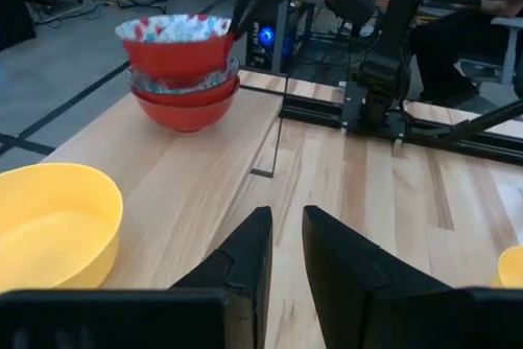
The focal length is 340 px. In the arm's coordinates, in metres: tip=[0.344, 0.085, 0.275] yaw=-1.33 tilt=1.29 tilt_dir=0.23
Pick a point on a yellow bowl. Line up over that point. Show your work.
Yellow bowl: pixel (22, 233)
Where the gripper would land: below the picture
Error right in the picture ~ -0.188 m
Error up in the picture ~ 0.098 m
Picture right, in the arm's axes = (cos(yaw), sin(yaw)) = (cos(-1.33), sin(-1.33)) = (0.238, -0.971)
Picture up, in the arm's axes = (-sin(yaw), cos(yaw)) = (0.971, 0.238)
Move = error right * picture right + error up * picture up = -0.188 * (0.238, -0.971) + 0.098 * (0.971, 0.238) = (0.050, 0.206) m
Goal = tip + move = (0.344, 0.085) + (0.050, 0.206) = (0.394, 0.291) m
Distance to move = sqrt(0.050**2 + 0.206**2) = 0.212 m
Lined up before the move (within 0.02 m)? 0.212 >= 0.02, so no
